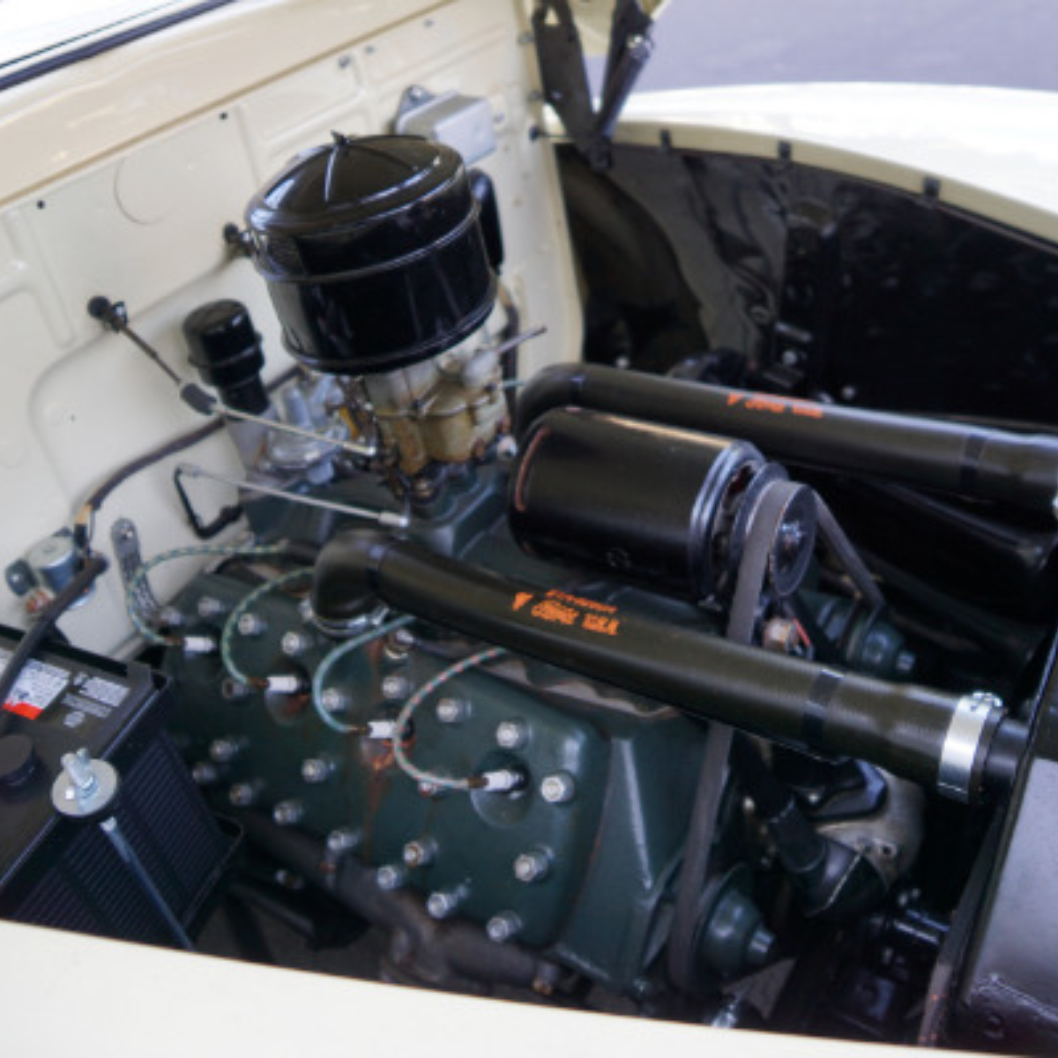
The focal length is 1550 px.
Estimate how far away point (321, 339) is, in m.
1.057
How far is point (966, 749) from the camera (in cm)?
87.0
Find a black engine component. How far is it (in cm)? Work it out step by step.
Pixel: (675, 662)
Opposite edges: (321, 562), (987, 757)
Span in pixels = √((987 - 321)² + (757 - 562)²) = 694 px
True span ≈ 43.2 cm
Distance from the camera = focal length × true span / span in pixels = 1550 × 43.2 / 694 = 96.5 cm
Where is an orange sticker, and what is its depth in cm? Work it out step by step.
Pixel: (572, 612)
Opposite edges: (514, 599), (620, 622)
Span in pixels = √((620 - 514)² + (622 - 599)²) = 108 px
True span ≈ 7.1 cm
Distance from the camera = focal length × true span / span in pixels = 1550 × 7.1 / 108 = 101.9 cm
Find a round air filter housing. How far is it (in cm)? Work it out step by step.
Pixel: (374, 252)
Opposite edges: (310, 152), (437, 353)
Span in pixels = √((437 - 310)² + (353 - 152)²) = 238 px
True span ≈ 15.9 cm
Distance from the camera = focal length × true span / span in pixels = 1550 × 15.9 / 238 = 103.6 cm
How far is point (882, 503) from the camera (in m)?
1.335
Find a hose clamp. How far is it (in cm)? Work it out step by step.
Pixel: (966, 744)
Opposite edges: (950, 797), (982, 691)
Span in pixels = √((982 - 950)² + (797 - 691)²) = 111 px
True span ≈ 6.3 cm
Distance from the camera = focal length × true span / span in pixels = 1550 × 6.3 / 111 = 88.0 cm
